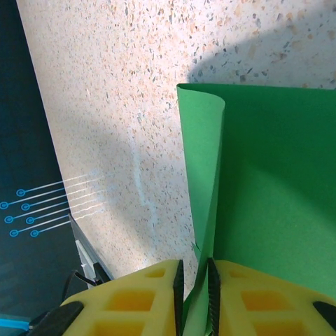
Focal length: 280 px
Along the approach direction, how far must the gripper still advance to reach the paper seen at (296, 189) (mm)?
23 mm

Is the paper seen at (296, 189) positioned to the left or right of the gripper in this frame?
right

